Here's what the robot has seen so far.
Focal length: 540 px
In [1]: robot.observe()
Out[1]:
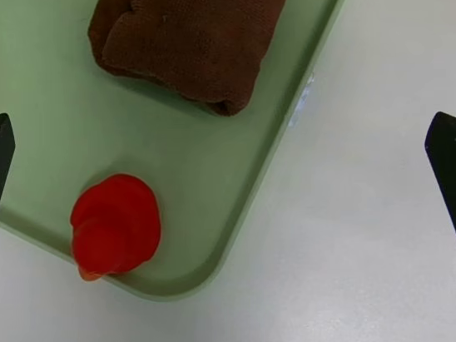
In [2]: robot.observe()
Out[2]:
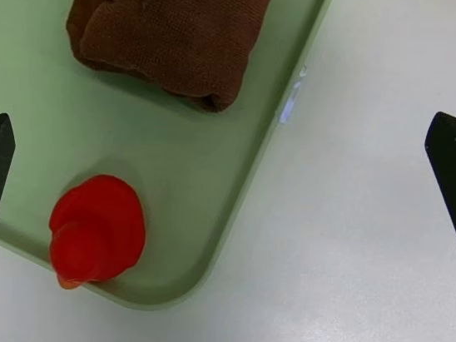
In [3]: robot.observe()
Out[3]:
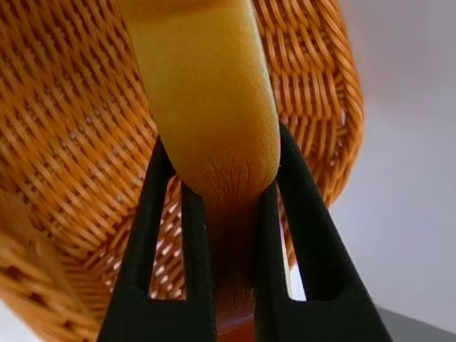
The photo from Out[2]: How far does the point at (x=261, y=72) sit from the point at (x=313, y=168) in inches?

~2.1 inches

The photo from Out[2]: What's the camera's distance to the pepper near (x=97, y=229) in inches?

~9.3 inches

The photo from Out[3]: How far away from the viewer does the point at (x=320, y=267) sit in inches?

~3.6 inches

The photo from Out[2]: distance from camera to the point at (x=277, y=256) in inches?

~10.5 inches

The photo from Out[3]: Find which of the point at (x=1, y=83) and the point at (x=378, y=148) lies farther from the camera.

the point at (x=378, y=148)

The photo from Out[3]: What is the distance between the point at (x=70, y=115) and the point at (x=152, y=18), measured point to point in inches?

~6.6 inches

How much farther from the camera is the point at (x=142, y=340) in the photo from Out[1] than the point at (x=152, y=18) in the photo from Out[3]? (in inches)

7.9 inches

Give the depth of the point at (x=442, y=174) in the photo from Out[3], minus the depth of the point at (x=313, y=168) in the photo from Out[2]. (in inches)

2.3 inches

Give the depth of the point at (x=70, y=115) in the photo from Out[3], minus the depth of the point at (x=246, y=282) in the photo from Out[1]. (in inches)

-1.7 inches

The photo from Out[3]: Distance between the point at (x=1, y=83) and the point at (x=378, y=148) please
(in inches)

~8.9 inches

